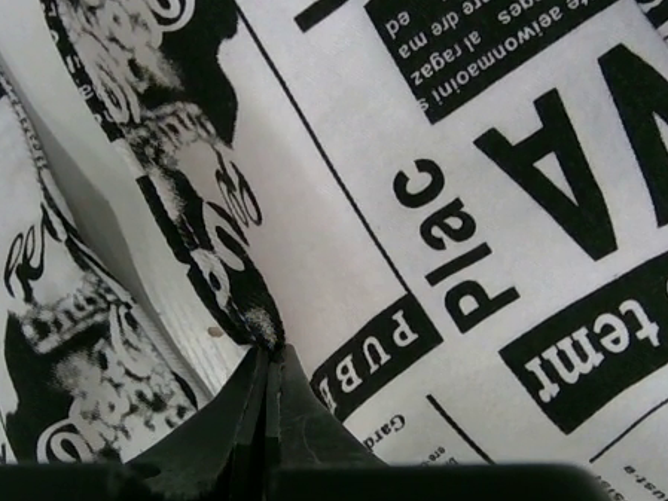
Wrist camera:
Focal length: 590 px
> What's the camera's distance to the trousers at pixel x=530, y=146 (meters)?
about 0.175 m
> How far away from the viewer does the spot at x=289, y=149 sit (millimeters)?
about 180 mm
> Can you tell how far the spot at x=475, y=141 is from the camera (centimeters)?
about 17.6 cm
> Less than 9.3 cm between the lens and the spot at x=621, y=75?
no
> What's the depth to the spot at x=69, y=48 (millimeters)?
about 176 mm
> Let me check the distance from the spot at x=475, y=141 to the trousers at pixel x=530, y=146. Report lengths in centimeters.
about 1.6 cm
